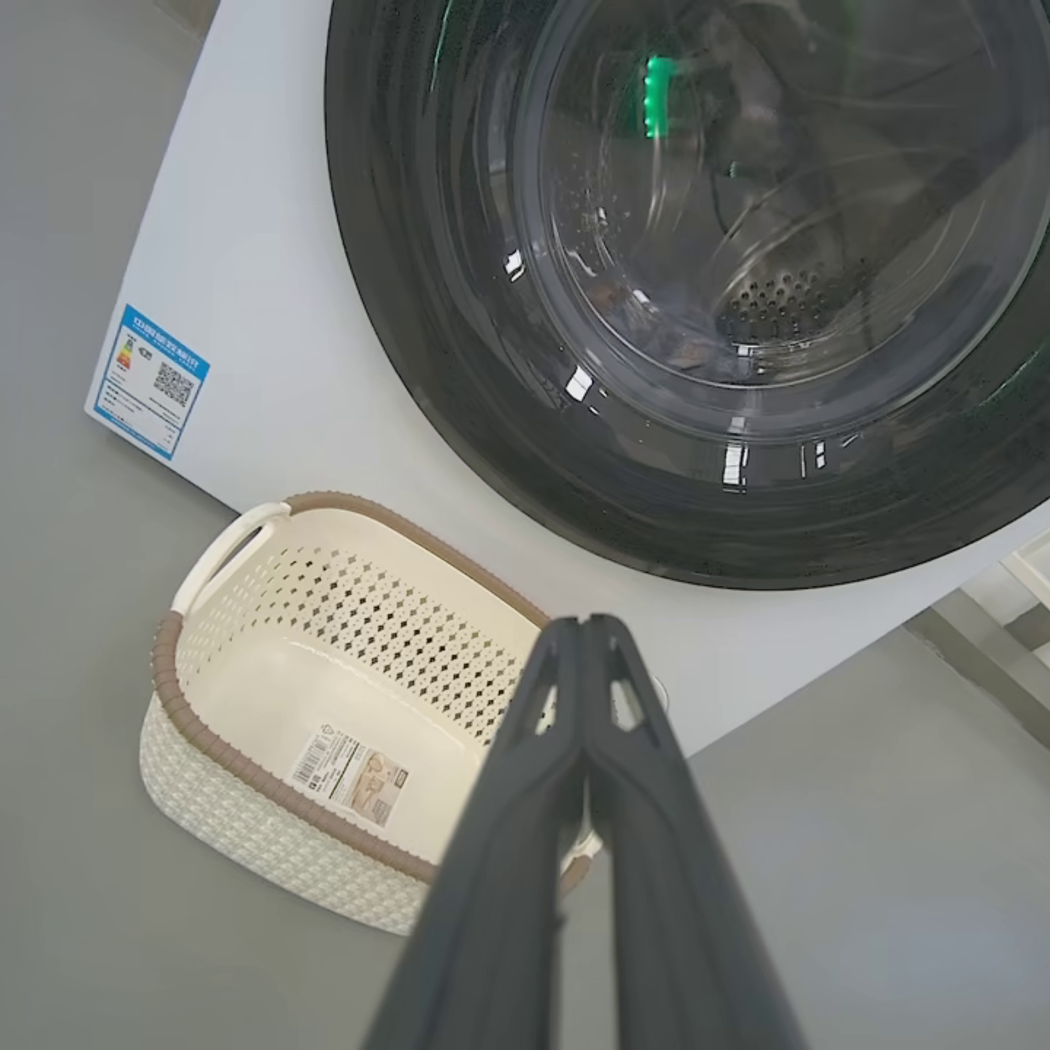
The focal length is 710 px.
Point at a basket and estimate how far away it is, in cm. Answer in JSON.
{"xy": [344, 639], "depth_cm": 54.6}
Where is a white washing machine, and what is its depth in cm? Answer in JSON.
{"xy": [706, 289], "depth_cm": 43.0}
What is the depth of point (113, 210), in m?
0.675
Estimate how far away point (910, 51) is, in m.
0.344
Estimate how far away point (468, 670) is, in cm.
55.4
